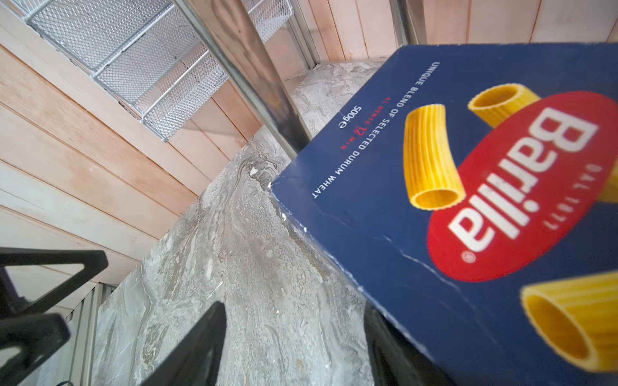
To bring the fingertips to the rigatoni box at (434,200), the gripper must move 5.8 cm to the right, 4.4 cm up and 1.4 cm forward.
